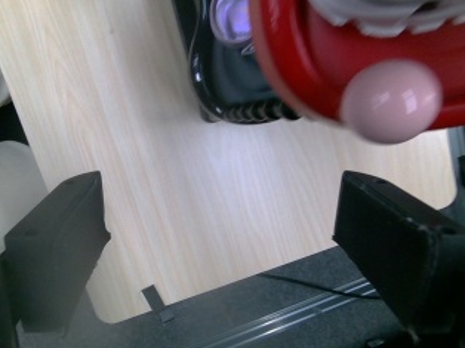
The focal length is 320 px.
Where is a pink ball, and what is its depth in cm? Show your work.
Pixel: (391, 101)
Edges: (390, 61), (390, 142)
Size in the image = 142 - 61 = 81 px
True size ≈ 2.9 cm
Distance = focal length · true size / size in the image = 320 · 2.9 / 81 = 11.5 cm
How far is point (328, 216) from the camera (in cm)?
49.5
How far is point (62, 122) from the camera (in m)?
0.43
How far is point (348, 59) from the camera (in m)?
0.14
